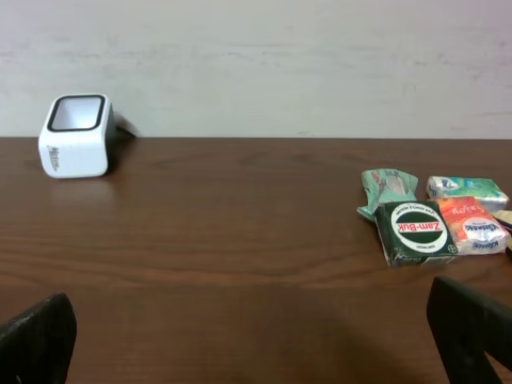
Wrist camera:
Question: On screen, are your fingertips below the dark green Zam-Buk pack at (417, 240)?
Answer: Yes.

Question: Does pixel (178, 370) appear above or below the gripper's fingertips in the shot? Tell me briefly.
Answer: In the shot, pixel (178, 370) is below the gripper's fingertips.

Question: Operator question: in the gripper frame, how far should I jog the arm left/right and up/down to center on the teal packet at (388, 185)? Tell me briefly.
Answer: Shift 6.9in right and 3.8in down.

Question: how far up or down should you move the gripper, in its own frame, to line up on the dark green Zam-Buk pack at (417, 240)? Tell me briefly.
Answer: It's 4.4in down.

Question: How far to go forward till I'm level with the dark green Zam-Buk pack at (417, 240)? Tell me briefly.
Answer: 8.5in in the pointing direction.

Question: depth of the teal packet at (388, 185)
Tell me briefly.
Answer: It's about 16.4in away.

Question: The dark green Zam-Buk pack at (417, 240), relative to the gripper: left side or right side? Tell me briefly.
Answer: For the dark green Zam-Buk pack at (417, 240), it's right.

